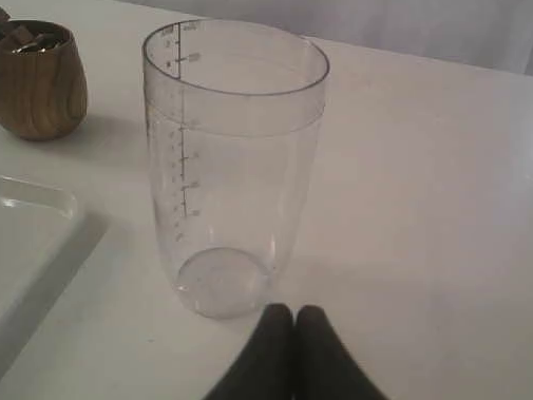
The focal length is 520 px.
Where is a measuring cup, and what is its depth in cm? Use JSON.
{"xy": [230, 163], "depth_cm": 23.2}
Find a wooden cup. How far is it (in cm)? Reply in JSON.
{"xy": [32, 79], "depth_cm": 38.7}
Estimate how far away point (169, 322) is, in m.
0.312
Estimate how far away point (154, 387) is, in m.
0.278
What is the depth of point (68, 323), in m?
0.303
